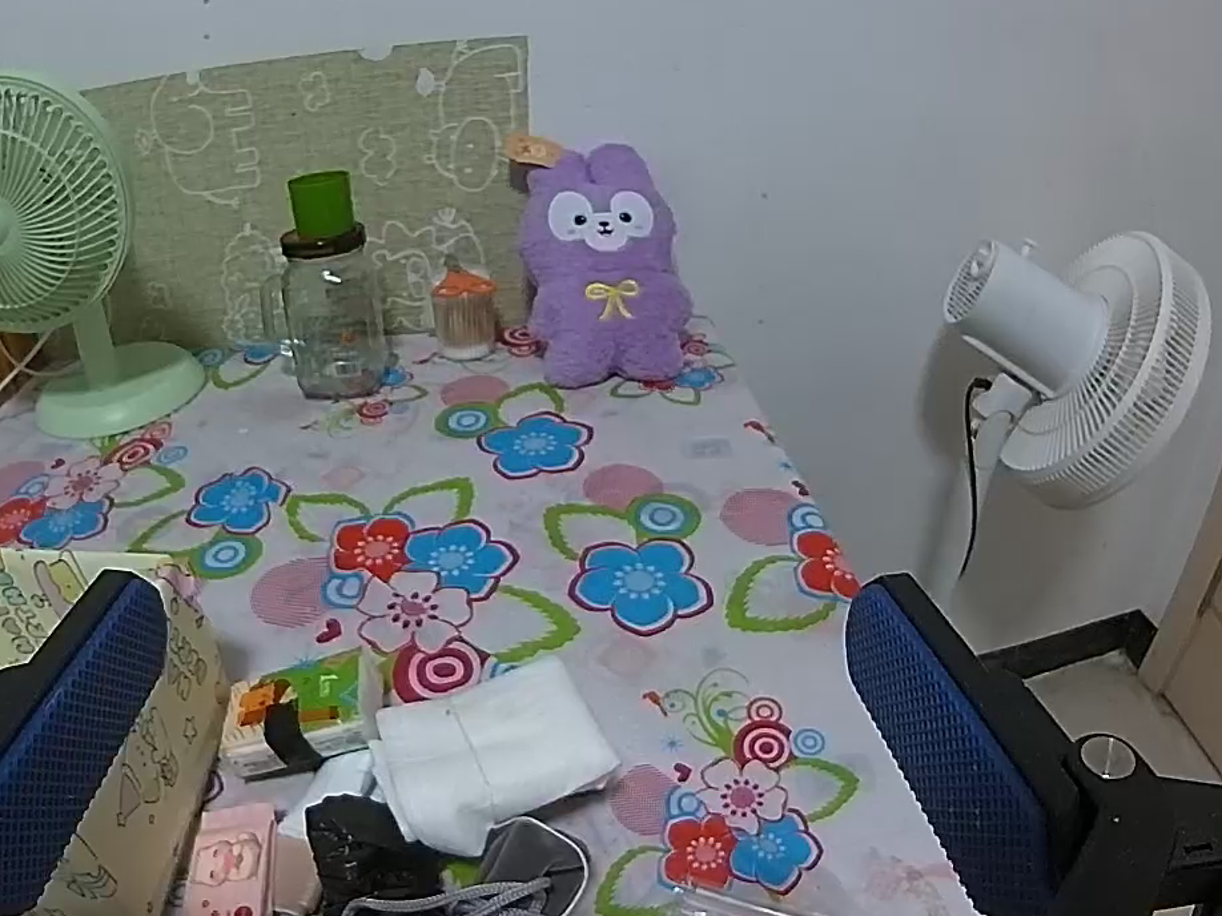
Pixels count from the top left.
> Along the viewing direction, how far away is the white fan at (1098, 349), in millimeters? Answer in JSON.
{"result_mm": 633}
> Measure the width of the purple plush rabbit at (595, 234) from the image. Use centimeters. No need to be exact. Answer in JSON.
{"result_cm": 12}
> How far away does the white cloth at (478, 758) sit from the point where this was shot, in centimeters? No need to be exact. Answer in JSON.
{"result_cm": 29}
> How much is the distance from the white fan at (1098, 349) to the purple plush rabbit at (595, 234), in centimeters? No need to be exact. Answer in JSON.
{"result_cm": 50}
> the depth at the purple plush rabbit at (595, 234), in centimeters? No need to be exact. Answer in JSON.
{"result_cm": 69}
